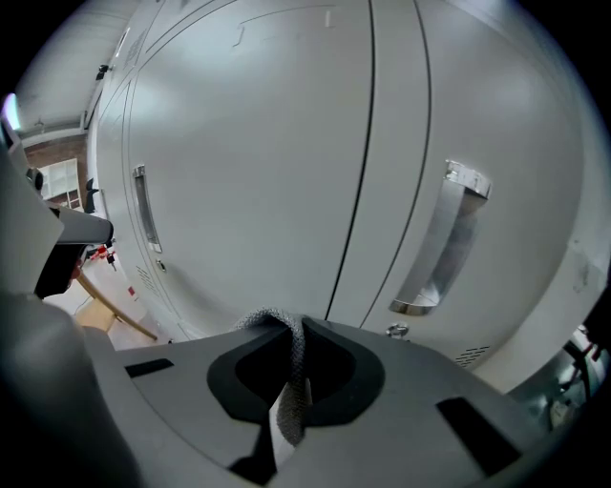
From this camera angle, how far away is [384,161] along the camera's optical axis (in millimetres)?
60

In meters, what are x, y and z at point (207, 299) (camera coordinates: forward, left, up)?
(0.148, 0.116, -0.064)

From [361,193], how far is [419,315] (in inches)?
4.26

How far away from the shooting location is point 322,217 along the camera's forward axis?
0.080 metres

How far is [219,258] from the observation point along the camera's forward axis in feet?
0.370

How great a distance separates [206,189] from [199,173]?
1.3cm

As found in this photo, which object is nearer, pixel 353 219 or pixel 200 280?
pixel 353 219

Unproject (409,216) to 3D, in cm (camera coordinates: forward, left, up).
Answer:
(6.8, -5.7, 1.6)

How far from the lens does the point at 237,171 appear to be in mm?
78

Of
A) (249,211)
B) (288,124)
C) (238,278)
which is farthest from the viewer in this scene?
(238,278)

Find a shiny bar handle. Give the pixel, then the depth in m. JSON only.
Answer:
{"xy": [439, 249], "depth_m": 0.070}

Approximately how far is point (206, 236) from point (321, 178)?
0.100 meters

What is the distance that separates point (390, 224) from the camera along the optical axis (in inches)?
2.85

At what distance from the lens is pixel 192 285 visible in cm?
14.5

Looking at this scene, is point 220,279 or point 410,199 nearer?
point 410,199

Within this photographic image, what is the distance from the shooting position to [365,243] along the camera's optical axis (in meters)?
0.080

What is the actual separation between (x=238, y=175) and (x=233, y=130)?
2.9 cm

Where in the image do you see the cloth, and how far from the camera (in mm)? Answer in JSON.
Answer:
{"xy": [297, 350], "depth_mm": 86}

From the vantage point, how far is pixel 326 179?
0.232 feet
